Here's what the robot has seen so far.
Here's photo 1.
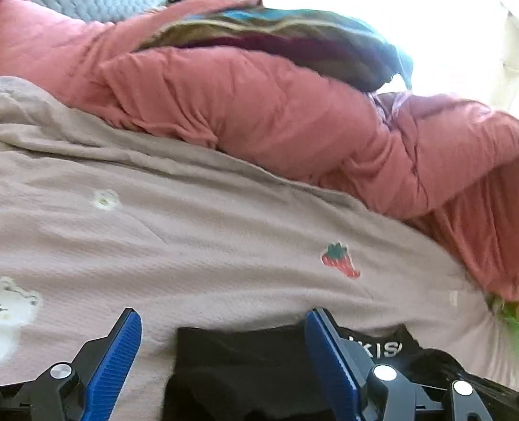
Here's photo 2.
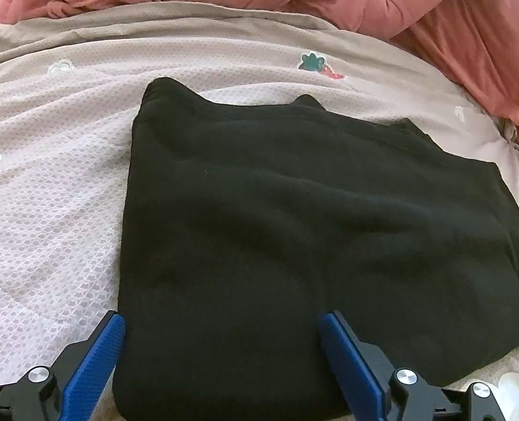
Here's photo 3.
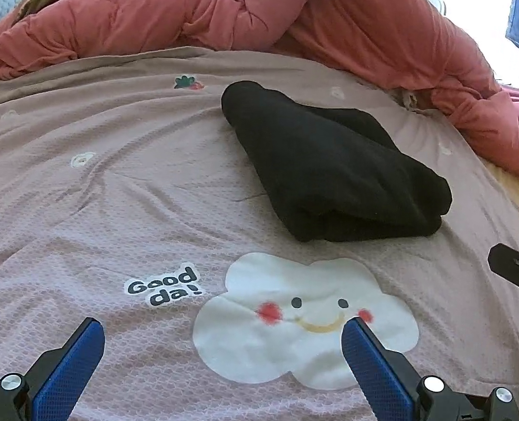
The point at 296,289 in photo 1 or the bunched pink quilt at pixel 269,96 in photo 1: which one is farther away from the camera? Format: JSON {"result": "bunched pink quilt at pixel 269,96 in photo 1"}
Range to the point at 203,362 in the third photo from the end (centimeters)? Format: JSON {"result_cm": 19.1}
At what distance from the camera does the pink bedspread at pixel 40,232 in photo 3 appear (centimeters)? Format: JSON {"result_cm": 18.8}
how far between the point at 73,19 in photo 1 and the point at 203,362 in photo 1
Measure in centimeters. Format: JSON {"result_cm": 70.9}
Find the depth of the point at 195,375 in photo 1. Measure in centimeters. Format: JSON {"result_cm": 16.5}
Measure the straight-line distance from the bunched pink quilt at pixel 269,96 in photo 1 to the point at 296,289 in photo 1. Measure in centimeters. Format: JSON {"result_cm": 27.6}
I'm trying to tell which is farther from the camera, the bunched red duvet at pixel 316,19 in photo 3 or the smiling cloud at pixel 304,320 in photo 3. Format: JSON {"result": "bunched red duvet"}
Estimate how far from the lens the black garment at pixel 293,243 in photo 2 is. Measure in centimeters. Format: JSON {"result_cm": 13.9}
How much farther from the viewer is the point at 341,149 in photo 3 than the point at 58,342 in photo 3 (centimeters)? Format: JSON {"result_cm": 11.1}
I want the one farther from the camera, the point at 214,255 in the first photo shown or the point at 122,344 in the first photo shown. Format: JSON {"result": "point at 214,255 in the first photo shown"}
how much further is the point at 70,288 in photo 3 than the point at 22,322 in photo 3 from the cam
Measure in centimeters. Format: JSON {"result_cm": 2.9}
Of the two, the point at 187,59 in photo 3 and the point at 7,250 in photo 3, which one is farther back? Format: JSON {"result": "point at 187,59 in photo 3"}
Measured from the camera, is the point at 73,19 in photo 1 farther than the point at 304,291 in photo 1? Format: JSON {"result": true}
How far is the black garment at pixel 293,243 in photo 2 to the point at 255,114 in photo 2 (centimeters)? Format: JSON {"result_cm": 12.0}
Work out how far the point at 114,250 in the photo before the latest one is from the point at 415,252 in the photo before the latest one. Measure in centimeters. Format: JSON {"result_cm": 16.5}
